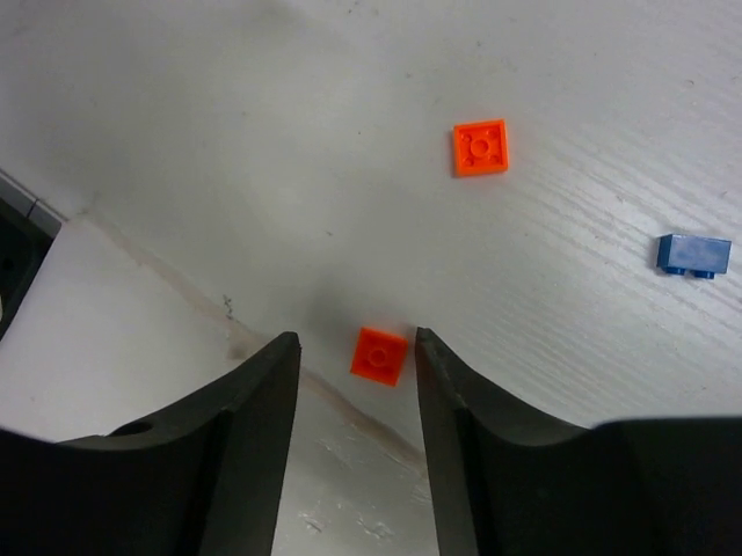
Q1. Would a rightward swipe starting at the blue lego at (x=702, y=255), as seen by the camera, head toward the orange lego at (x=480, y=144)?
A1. no

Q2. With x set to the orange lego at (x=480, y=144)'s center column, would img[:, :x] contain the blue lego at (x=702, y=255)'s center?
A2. no

